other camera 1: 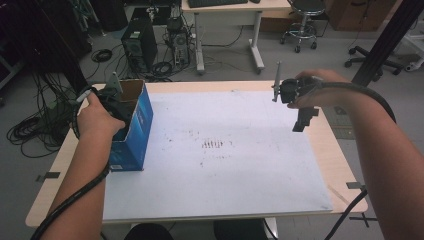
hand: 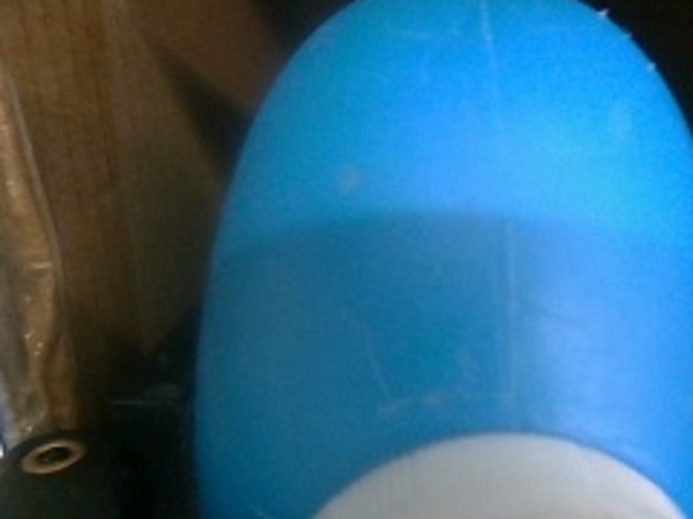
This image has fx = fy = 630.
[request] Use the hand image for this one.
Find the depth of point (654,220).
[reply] Roughly 6.8 cm
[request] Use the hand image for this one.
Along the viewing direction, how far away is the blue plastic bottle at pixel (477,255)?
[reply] Roughly 6.4 cm
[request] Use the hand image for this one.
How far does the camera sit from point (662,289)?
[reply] Roughly 6.7 cm
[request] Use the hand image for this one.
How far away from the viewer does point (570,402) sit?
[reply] Roughly 6.1 cm
